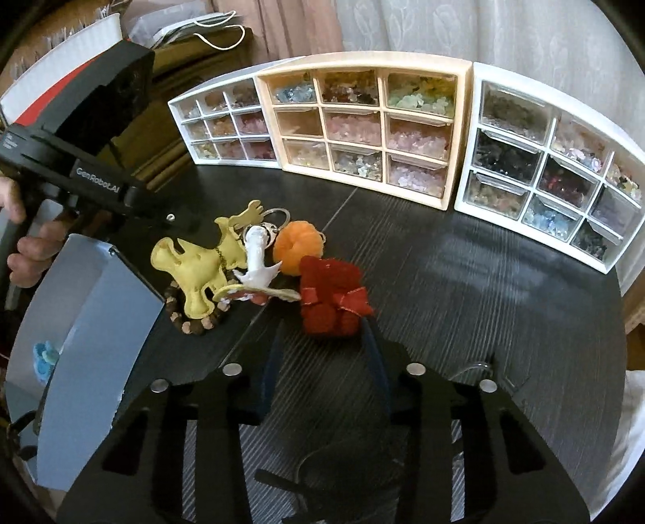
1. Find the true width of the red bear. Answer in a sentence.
The breadth of the red bear is about 1.4 inches.
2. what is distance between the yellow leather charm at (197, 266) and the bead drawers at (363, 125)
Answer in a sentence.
From the yellow leather charm to the bead drawers it is 6.5 inches.
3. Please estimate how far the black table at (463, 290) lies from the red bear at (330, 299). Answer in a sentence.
The black table and the red bear are 3.5 inches apart.
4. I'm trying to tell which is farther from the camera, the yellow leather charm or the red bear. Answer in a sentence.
Checking the yellow leather charm against the red bear, the farther from the camera turns out to be the yellow leather charm.
